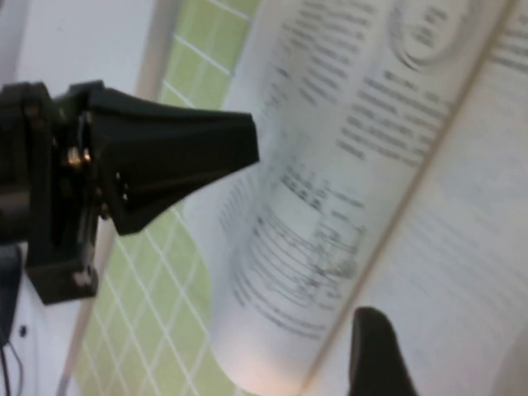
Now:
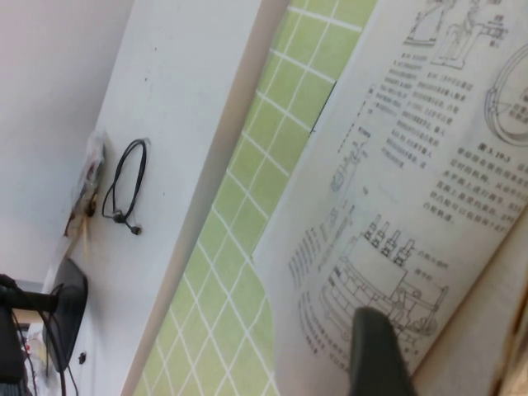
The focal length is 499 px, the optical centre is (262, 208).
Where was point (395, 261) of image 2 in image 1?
[312, 204]
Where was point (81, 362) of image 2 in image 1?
[22, 335]
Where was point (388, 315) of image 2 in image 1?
[310, 261]
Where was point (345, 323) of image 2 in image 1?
[268, 273]
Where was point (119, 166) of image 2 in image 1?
hidden
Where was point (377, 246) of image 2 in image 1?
[295, 190]
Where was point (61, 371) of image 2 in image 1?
[1, 347]
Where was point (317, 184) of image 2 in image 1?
hidden
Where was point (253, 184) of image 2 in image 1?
hidden
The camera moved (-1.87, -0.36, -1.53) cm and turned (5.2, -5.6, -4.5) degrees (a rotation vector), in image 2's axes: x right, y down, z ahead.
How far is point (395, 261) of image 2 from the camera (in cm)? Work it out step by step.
Match in image 1: (312, 204)
Lens distortion: small
With the camera's turn undone = (312, 204) rotated by (-5.2, 5.6, 4.5) degrees = (361, 256)
Parallax in x = 361 − 395 = -34 px
Pixels from centre = 361 − 262 = 99 px
Depth = (focal length × move right − pixels from centre × move ahead) / parallax = (499 × (-1.87) − 99 × (-1.53)) / (-34) = (-933.13 − (-151.47)) / (-34) = -781.66 / (-34) = 23.0 cm
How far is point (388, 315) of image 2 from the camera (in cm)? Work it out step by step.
Match in image 1: (310, 261)
Lens distortion: small
With the camera's turn undone = (310, 261) rotated by (-5.2, 5.6, 4.5) degrees = (355, 314)
Parallax in x = 355 − 388 = -33 px
Pixels from centre = 355 − 262 = 93 px
Depth = (focal length × move right − pixels from centre × move ahead) / parallax = (499 × (-1.87) − 93 × (-1.53)) / (-33) = (-933.13 − (-142.29)) / (-33) = -790.84 / (-33) = 24.0 cm
